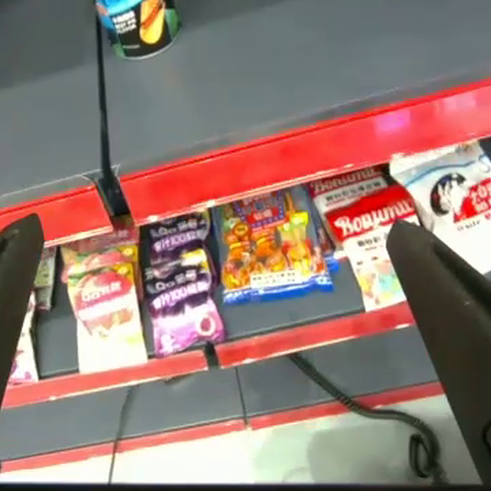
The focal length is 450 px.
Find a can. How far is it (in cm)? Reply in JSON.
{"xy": [141, 21], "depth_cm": 36.6}
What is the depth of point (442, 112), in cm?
30.2
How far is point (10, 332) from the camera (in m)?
0.10
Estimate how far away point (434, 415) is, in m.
0.98
